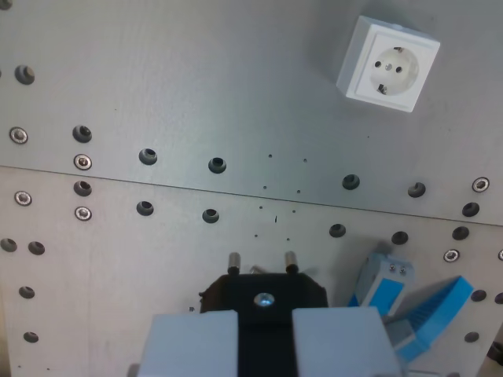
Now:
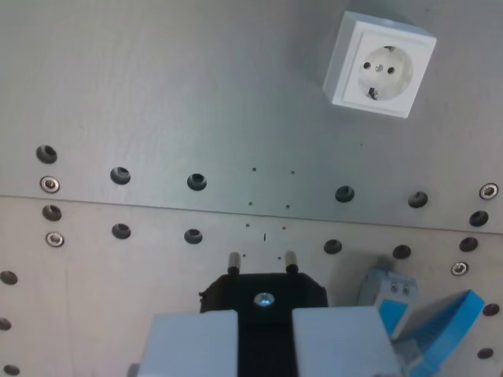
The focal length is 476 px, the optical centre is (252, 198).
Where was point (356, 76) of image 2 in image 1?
[368, 73]
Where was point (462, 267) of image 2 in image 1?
[454, 254]
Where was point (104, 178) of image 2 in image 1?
[132, 158]
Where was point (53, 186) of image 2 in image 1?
[85, 164]
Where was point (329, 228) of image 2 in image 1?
[335, 213]
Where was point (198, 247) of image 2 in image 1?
[214, 227]
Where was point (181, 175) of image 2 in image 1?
[203, 159]
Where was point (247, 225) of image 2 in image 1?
[261, 207]
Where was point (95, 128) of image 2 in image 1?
[128, 112]
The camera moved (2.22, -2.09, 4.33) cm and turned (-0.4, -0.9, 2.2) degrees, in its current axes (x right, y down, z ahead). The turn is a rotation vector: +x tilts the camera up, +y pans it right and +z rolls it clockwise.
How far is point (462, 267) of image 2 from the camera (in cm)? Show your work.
Same point in image 1: (454, 254)
Lens distortion: small
With the camera's turn undone = (454, 254) rotated by (0.4, 0.9, -2.2) degrees = (465, 243)
Shift in y = 243 − 267 = -24 px
Pixels from centre = 243 − 198 = 45 px
Depth = (focal length × move down − pixels from centre × move ahead) / shift = (476 × (-2.09) − 45 × 4.33) / (-24) = (-994.84 − 194.85) / (-24) = -1189.69 / (-24) = 49.6 cm
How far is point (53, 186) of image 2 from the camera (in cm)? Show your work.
Same point in image 1: (85, 164)
Lens distortion: small
With the camera's turn undone = (85, 164) rotated by (0.4, 0.9, -2.2) degrees = (92, 167)
Shift in x = 92 − 53 = 39 px
Pixels from centre = 92 − 252 = -160 px
Depth = (focal length × move right − pixels from centre × move ahead) / shift = (476 × 2.22 − (-160) × 4.33) / 39 = (1056.72 − (-692.8)) / 39 = 1749.52 / 39 = 44.9 cm
